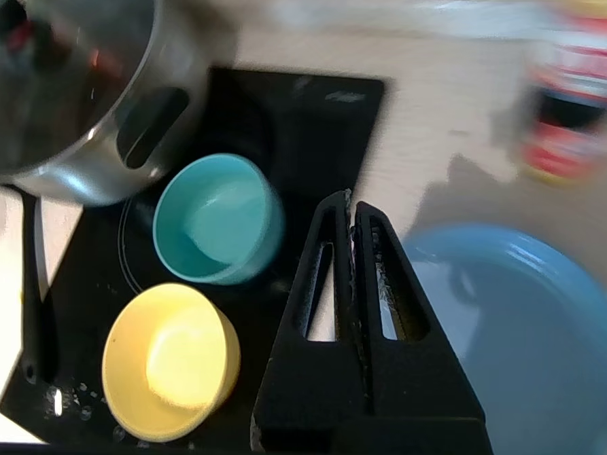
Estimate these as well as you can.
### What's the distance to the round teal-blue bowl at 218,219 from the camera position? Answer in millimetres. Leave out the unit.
417

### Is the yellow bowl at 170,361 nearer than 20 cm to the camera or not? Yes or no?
No.

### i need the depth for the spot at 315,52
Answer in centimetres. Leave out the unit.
45.4

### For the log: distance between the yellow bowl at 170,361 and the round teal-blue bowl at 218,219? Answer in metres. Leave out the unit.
0.136

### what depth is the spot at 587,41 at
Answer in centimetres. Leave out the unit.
23.1

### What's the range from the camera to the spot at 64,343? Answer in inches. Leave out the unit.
17.6

